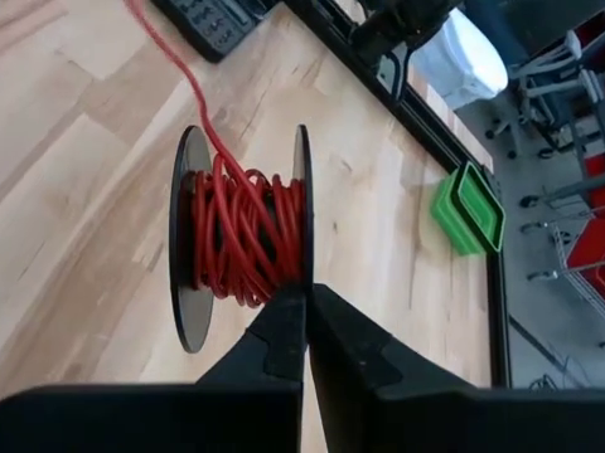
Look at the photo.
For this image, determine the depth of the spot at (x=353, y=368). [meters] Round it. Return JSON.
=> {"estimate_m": 0.07}
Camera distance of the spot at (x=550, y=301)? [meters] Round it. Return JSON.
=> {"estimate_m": 2.98}
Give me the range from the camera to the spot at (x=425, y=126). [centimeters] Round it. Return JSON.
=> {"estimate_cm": 66}
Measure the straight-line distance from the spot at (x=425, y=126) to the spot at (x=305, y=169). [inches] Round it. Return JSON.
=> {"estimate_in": 23}
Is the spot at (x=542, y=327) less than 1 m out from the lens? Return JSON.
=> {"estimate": false}
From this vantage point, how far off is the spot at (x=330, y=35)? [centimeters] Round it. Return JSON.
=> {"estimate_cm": 56}
